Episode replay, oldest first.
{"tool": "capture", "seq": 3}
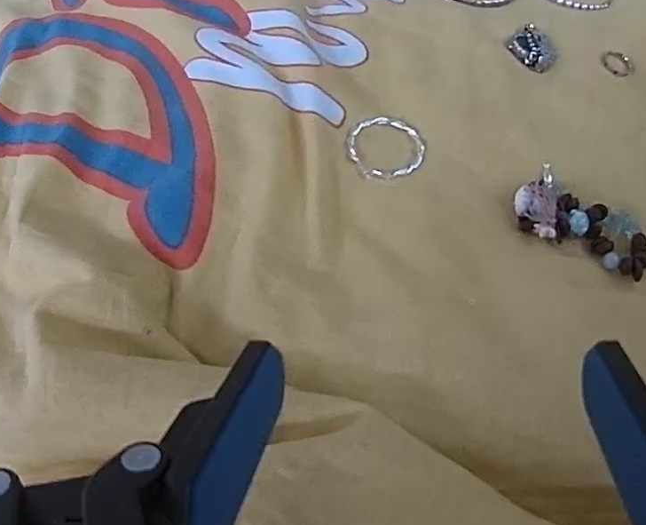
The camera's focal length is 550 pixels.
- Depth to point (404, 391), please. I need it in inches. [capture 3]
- Roughly 8.2 in
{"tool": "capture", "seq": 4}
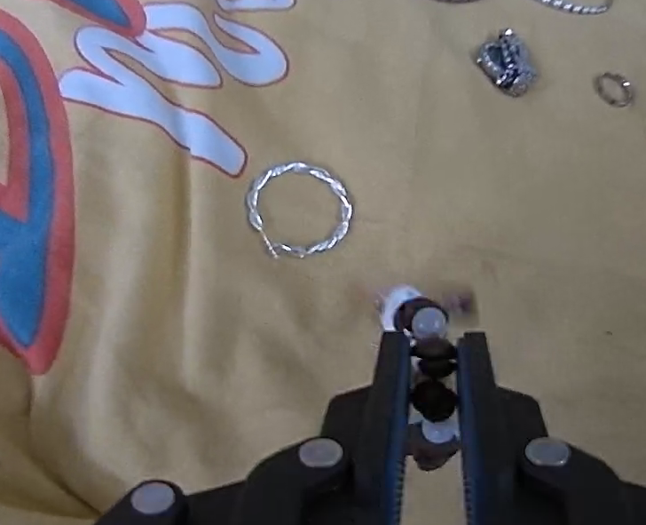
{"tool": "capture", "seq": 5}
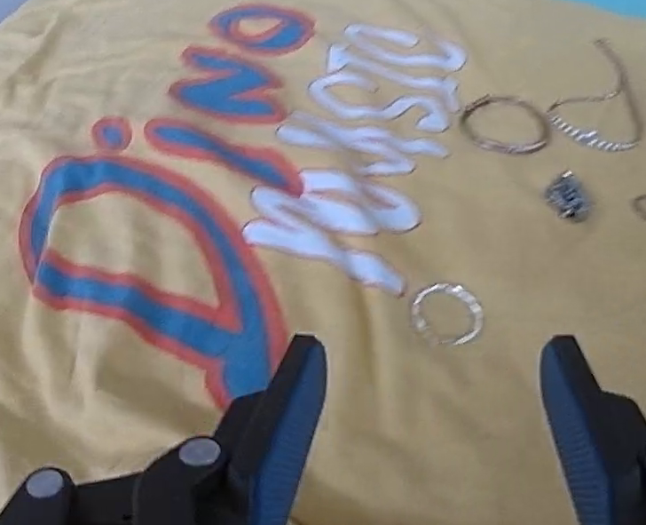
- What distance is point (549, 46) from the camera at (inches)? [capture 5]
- Roughly 17.6 in
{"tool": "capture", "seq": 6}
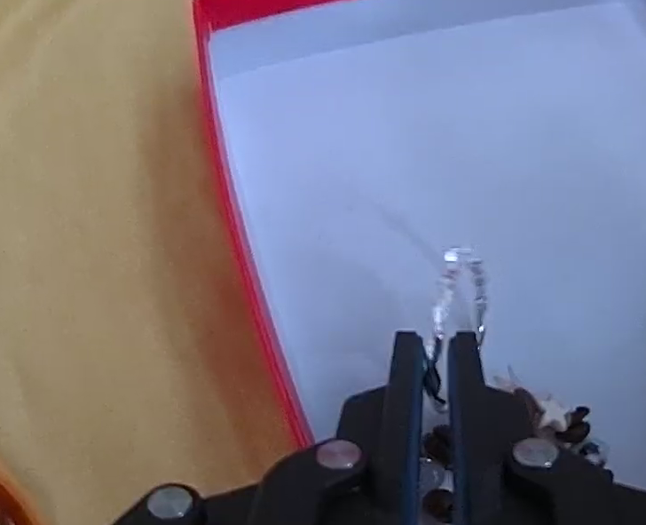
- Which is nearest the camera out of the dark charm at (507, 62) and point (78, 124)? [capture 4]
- Point (78, 124)
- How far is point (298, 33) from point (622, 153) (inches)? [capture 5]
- Roughly 12.0 in
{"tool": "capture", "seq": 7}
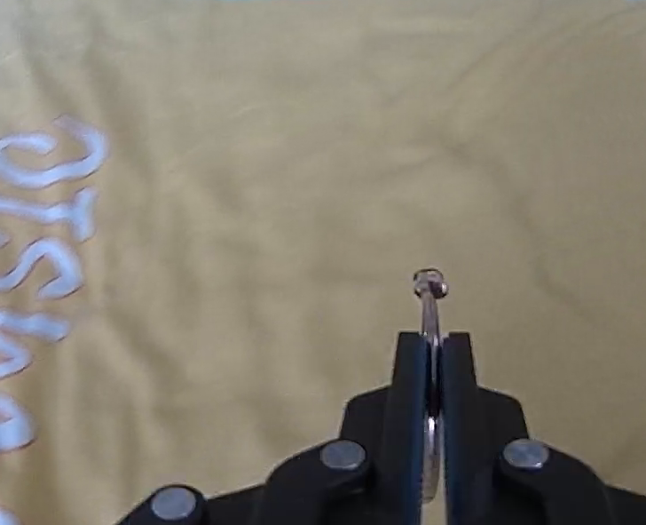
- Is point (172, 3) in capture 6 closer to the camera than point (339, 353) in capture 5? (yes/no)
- Yes
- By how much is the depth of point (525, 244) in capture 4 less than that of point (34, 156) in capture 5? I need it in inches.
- 7.8 in
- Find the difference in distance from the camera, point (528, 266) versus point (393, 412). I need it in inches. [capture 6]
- Roughly 2.4 in
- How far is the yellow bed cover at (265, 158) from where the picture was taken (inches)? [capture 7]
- Roughly 13.1 in
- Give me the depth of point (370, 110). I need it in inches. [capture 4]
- Roughly 8.7 in
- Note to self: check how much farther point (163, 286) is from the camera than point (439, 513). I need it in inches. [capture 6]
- Roughly 1.1 in
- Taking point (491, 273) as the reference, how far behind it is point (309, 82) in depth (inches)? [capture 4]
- Roughly 1.3 in
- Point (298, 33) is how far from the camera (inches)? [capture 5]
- Roughly 18.5 in
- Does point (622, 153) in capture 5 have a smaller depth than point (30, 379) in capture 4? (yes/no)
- No
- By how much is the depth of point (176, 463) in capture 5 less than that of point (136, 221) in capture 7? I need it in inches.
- 9.7 in
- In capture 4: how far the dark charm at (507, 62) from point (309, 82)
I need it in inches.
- Roughly 3.9 in
